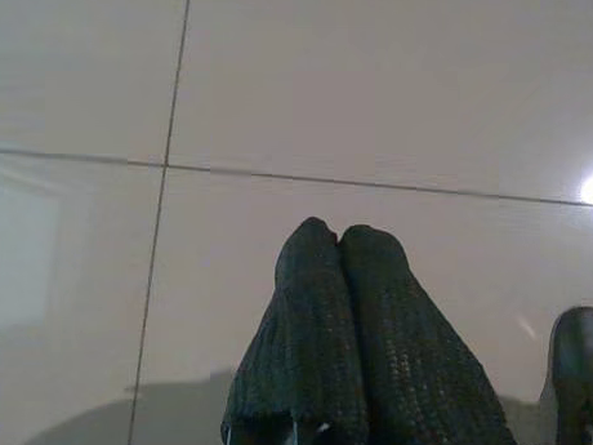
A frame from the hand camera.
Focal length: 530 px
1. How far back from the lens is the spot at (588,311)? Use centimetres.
60.0cm.
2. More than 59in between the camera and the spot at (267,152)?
No.
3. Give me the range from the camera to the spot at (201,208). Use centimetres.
65.9cm.
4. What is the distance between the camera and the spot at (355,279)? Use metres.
0.078m.
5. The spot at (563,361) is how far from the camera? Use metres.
0.592m.
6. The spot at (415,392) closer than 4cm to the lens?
No.
